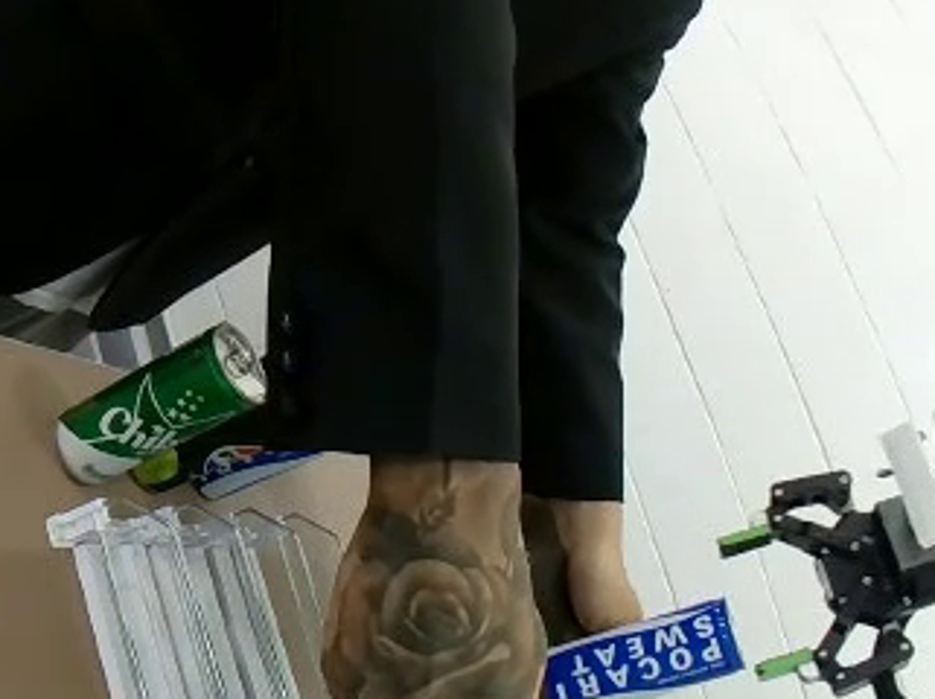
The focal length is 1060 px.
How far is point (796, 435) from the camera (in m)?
1.977
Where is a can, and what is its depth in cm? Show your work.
Location: (211, 380)
Edge pixels: (139, 371), (178, 443)
Size in the image = √((178 − 139)² + (443 − 371)²) = 82 px
True size ≈ 4.7 cm
Distance = focal length × true size / size in the image = 1060 × 4.7 / 82 = 60.8 cm
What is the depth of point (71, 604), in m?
0.589
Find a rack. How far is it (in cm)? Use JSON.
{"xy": [205, 601], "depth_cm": 70.7}
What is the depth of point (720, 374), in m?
2.040
